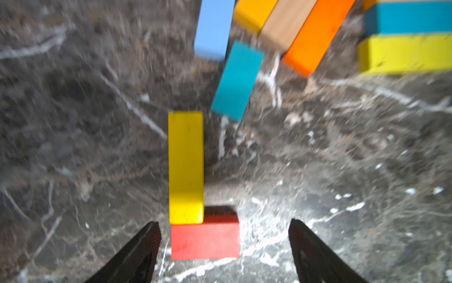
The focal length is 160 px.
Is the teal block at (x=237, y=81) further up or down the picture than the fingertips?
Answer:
Up
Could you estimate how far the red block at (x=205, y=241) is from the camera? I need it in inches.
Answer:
5.4
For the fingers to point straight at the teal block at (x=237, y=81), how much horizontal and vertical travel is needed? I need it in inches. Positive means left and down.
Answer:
[-0.5, -2.6]
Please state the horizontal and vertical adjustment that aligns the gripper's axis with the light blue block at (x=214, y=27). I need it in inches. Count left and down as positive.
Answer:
[0.3, -4.2]
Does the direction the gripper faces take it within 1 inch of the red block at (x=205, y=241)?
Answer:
No
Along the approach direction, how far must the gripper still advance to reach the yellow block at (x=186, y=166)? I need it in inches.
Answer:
2.0
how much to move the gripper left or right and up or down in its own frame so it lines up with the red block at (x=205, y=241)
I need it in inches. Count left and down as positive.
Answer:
[0.6, 1.9]
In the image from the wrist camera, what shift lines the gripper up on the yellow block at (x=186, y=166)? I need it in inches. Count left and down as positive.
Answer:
[1.2, -0.2]
